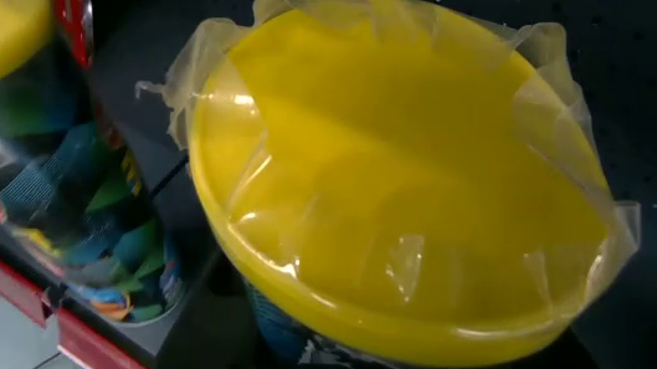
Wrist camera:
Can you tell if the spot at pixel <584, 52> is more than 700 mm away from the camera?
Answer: No.
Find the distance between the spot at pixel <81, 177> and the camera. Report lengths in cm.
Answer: 14.5 cm.
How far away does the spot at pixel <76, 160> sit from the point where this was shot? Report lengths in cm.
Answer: 13.9 cm.
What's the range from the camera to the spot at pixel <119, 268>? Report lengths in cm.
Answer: 19.7 cm.
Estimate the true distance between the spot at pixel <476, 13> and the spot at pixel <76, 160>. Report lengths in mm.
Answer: 279 mm.
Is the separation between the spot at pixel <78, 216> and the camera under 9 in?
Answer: Yes.
